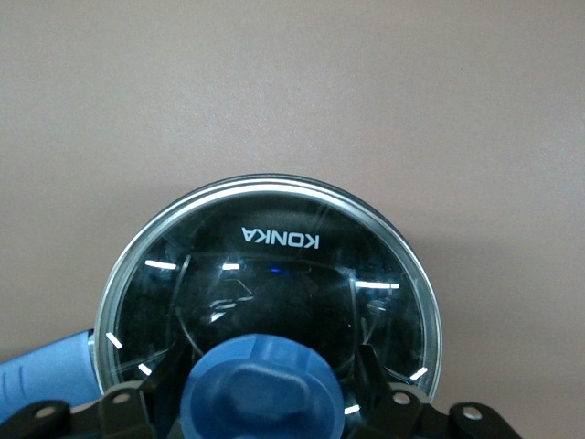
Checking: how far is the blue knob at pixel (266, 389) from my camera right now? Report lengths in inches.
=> 5.0 inches or so.
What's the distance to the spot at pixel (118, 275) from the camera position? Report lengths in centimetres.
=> That's 17.6 centimetres.
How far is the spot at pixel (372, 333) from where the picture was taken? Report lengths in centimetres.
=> I'd say 17.9 centimetres.
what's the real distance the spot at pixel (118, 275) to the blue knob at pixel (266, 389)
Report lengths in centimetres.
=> Estimated: 9.8 centimetres.
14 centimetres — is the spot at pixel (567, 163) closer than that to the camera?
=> No
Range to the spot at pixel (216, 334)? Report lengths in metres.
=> It's roughly 0.168 metres from the lens.
